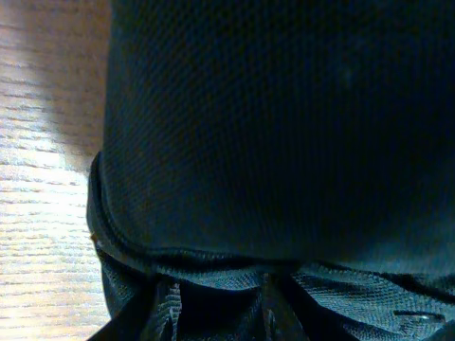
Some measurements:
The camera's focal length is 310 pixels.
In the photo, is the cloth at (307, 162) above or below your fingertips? In the photo, the cloth at (307, 162) is above the fingertips.
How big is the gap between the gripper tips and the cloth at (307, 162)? The distance separating the cloth at (307, 162) from the fingertips is 4.8 cm.
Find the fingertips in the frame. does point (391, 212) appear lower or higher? Point (391, 212) is higher in the frame.
